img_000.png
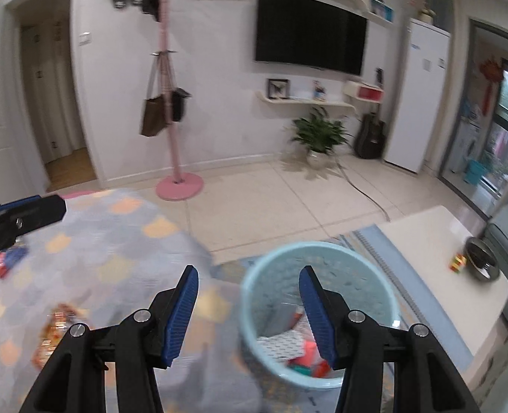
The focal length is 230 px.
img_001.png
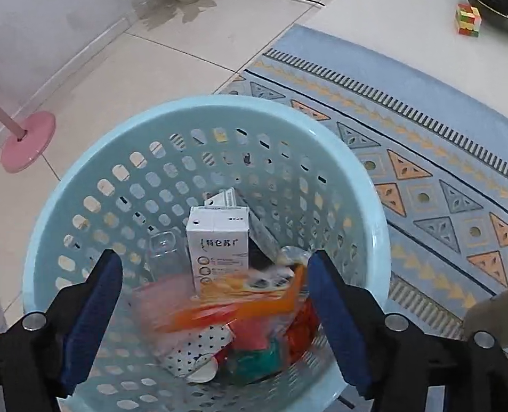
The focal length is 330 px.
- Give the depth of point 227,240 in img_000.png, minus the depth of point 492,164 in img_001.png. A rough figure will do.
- 3 feet
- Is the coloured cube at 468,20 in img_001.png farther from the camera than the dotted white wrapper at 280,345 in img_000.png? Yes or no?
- yes
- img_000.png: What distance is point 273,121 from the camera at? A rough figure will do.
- 6 feet
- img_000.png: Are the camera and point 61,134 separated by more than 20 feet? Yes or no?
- no
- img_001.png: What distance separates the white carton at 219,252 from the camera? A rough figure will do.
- 1 foot
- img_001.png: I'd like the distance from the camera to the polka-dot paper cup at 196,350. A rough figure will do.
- 1 foot
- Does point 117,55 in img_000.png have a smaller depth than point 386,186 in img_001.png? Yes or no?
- no
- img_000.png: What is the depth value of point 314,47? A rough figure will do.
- 5 feet
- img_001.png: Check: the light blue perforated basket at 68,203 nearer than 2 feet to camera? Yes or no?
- yes
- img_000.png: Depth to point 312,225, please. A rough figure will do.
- 5 feet
